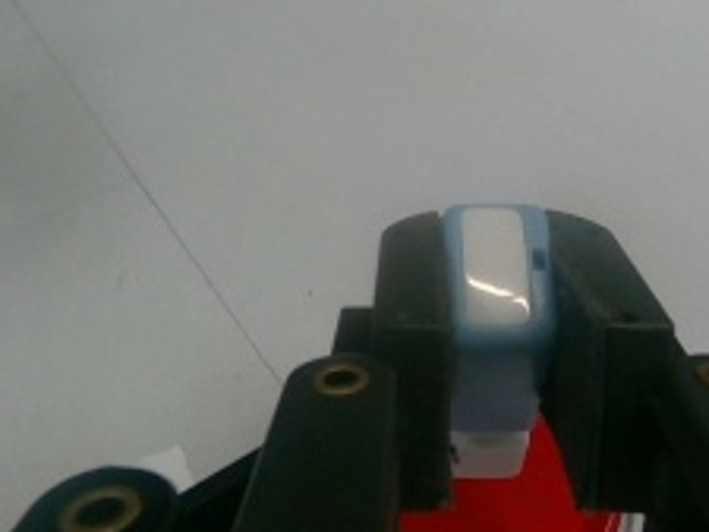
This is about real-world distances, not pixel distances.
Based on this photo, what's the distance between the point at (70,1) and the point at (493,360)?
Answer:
About 316mm.
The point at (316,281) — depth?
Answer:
Roughly 208mm from the viewpoint.
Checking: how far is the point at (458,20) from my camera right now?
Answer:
Somewhere near 292mm.
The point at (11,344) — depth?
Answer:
It's roughly 206mm from the lens.
